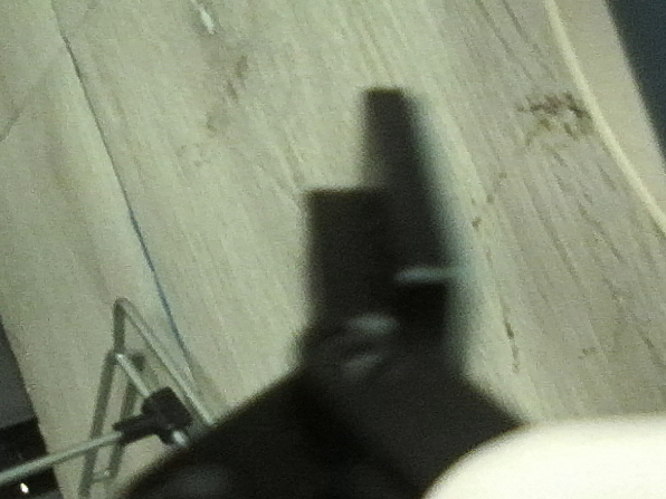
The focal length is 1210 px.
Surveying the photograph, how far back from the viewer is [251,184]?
39.0 centimetres

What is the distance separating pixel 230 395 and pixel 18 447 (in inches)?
9.72

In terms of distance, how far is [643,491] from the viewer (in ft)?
0.259

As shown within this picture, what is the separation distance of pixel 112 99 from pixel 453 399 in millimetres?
364

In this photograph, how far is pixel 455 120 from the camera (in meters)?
0.310

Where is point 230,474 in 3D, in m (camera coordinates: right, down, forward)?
(-0.009, 0.019, 0.103)

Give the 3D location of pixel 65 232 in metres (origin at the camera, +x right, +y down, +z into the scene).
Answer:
(-0.114, -0.007, 0.507)

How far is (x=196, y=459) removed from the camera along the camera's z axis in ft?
0.343

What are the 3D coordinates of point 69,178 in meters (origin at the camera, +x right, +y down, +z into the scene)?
(-0.109, -0.030, 0.493)

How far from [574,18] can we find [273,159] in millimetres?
129

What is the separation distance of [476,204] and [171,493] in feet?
0.724

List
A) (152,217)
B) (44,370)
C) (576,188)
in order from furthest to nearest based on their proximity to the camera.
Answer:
(44,370), (152,217), (576,188)

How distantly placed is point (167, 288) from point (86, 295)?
0.066 m

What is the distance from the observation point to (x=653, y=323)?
27.8 cm

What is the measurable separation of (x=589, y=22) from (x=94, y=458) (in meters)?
0.319

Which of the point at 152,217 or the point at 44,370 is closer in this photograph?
the point at 152,217

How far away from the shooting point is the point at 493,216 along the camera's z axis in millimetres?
309

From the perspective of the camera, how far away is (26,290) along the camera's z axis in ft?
1.815

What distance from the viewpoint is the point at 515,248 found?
305mm

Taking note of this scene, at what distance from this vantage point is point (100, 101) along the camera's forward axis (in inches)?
17.98

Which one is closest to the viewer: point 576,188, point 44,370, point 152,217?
point 576,188

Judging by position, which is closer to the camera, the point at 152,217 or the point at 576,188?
the point at 576,188
